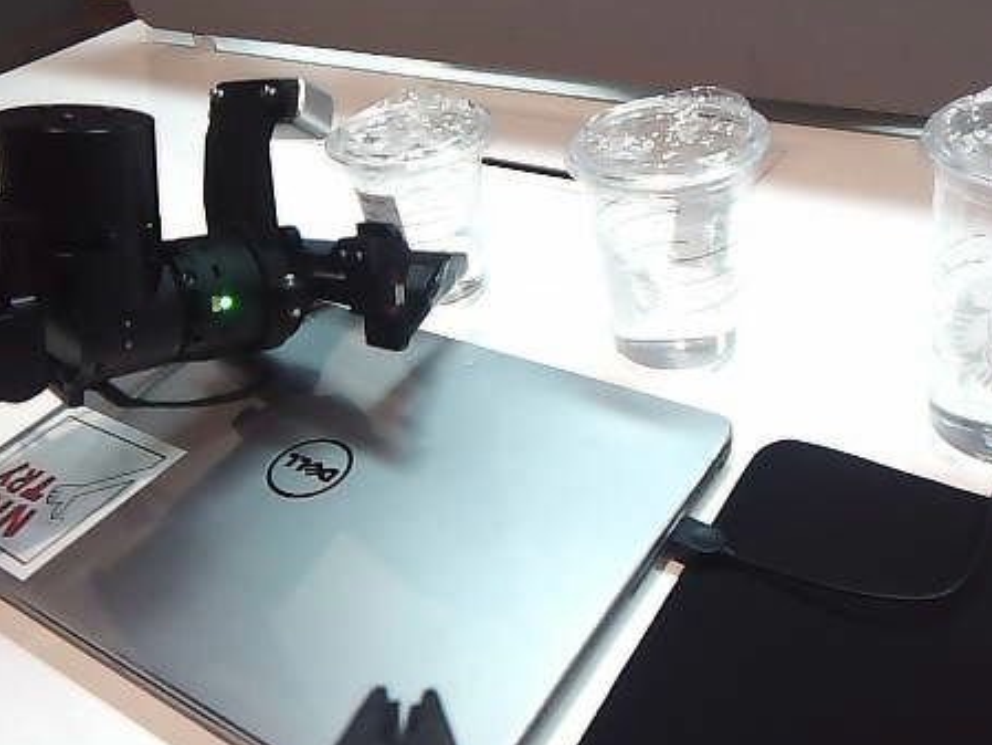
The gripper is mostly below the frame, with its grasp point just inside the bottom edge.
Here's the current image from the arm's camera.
The forward distance from the fingertips along the tool axis to the white sticker seen at <16, 509> is twenty-nine centimetres.
The forward distance from the fingertips along the tool axis to the laptop seen at <429, 516> is twenty-six centimetres.
The left/right displacement of the white sticker seen at <16, 509> relative to the tool tip is twenty-two centimetres left.
